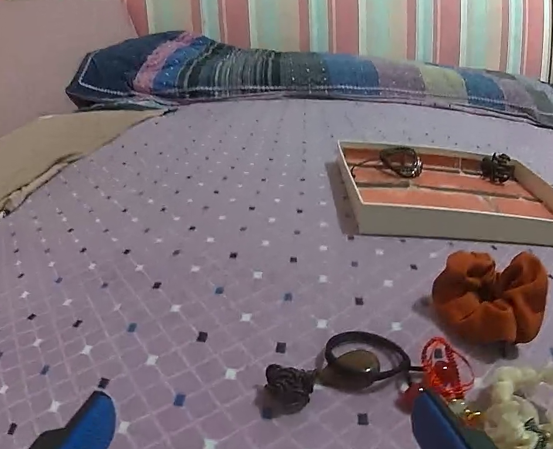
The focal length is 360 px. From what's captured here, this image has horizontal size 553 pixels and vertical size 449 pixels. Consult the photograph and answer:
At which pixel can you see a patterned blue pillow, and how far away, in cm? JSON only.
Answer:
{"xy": [319, 74], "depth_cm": 114.2}

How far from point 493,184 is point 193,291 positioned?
1.616ft

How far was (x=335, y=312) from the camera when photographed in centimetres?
25.6

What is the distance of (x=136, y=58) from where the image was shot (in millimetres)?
1261

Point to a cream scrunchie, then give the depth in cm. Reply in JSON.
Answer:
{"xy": [531, 417], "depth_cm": 15.0}

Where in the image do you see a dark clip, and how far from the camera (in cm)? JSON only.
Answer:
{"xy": [496, 168], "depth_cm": 50.2}

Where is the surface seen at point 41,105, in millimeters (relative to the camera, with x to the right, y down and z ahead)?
(-778, -443, 997)

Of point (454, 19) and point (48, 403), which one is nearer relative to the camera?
point (48, 403)

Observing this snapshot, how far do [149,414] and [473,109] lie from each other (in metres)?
1.309

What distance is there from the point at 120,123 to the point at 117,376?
2.685ft

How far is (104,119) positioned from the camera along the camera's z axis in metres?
0.876

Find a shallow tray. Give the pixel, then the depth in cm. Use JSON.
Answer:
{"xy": [472, 224], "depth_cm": 34.4}

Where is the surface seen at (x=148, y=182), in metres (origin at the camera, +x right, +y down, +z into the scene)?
(-0.189, -0.068, 0.515)

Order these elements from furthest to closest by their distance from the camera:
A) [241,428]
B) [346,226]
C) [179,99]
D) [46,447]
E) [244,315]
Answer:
1. [179,99]
2. [346,226]
3. [244,315]
4. [241,428]
5. [46,447]

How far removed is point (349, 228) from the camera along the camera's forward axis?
14.60 inches

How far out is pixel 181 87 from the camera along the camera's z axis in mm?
1174

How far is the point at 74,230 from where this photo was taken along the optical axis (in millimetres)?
387

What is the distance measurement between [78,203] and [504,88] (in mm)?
1404

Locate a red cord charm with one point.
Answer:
(445, 367)

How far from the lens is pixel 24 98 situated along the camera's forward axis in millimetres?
912

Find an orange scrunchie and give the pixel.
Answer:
(489, 297)

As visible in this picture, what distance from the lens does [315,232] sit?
36.2 centimetres

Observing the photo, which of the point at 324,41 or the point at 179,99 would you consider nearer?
the point at 179,99
